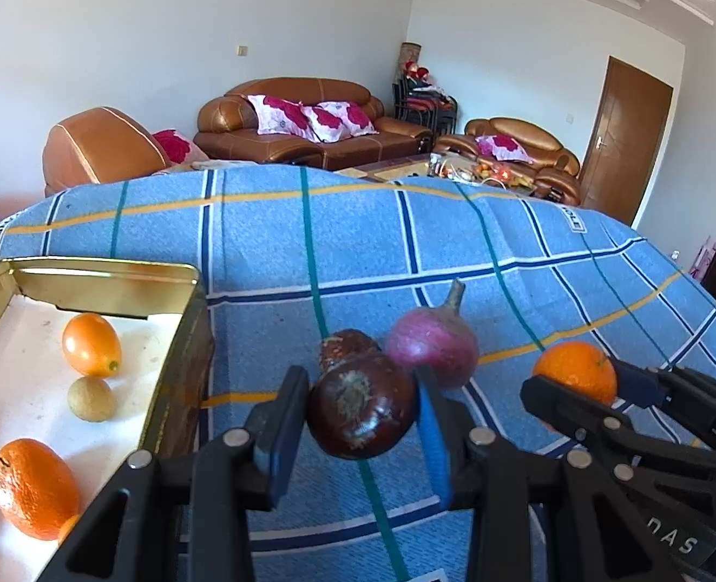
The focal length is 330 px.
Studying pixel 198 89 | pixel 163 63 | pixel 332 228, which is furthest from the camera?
pixel 198 89

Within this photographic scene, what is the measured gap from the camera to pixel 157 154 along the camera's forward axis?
870 millimetres

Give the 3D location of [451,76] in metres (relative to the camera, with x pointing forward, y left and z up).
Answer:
(3.397, -1.171, 2.696)

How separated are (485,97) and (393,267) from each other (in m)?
4.141

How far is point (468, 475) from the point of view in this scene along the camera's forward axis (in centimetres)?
6.7

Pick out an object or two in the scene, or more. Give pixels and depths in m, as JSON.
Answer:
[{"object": "gold tin", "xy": [191, 300], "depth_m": 0.146}, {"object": "dark brown fruit", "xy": [361, 411], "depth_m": 0.099}]

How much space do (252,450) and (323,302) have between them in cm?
15.6

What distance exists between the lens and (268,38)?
211.3 cm

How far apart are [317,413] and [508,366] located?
6.06 inches

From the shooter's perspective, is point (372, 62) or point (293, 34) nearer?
point (293, 34)

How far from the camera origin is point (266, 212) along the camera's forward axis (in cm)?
23.7

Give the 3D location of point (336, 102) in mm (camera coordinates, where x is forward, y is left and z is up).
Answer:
(2638, 192, 1705)

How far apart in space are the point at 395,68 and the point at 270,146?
286.8 cm

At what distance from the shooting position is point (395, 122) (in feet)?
10.094

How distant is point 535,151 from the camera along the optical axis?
2900mm

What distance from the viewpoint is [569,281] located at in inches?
11.01

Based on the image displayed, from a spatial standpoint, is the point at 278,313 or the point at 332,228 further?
the point at 332,228

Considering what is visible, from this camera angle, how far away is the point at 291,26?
86.53 inches
